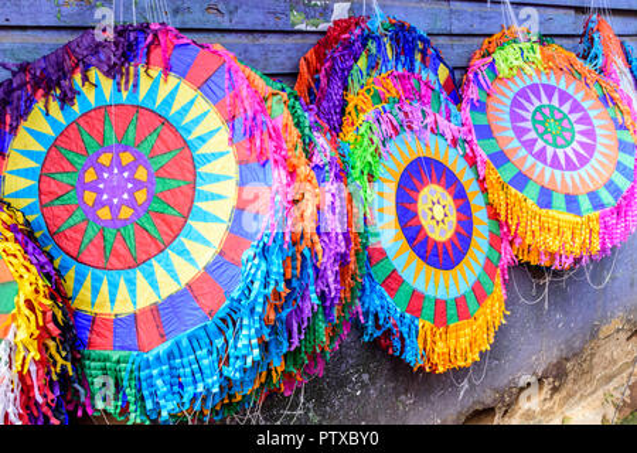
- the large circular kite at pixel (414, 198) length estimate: 120 cm
